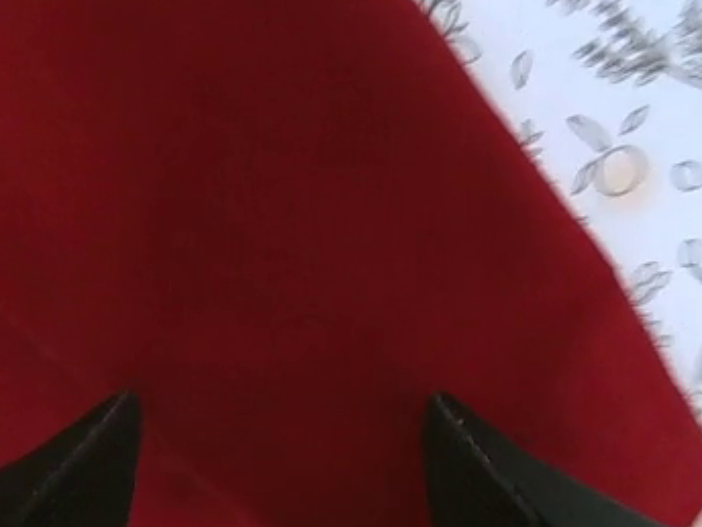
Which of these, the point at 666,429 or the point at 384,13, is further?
the point at 666,429

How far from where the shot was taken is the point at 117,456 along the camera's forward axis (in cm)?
12.4

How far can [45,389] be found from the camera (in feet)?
0.49

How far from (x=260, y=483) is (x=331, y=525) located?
0.68 inches

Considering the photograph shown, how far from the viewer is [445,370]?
0.16 m

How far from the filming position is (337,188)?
0.14 metres

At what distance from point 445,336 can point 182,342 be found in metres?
0.05

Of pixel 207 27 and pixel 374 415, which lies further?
pixel 374 415

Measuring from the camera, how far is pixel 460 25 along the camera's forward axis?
140mm

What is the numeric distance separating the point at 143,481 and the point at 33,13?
0.300 ft

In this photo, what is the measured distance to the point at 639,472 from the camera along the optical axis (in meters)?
0.17

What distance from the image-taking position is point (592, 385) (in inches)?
6.34

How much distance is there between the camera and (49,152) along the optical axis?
13.5 cm

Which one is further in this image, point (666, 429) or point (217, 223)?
point (666, 429)

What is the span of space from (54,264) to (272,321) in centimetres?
4.1

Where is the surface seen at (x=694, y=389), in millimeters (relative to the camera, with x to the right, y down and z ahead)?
(72, 27, 174)

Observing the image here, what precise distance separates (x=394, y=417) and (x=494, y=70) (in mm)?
67

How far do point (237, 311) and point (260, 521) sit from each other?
1.80 inches

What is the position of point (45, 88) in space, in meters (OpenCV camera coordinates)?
(-0.051, -0.029, 0.132)

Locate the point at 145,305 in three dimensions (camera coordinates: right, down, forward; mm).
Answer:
(-38, 8, 146)

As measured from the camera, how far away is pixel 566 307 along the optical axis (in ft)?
0.51
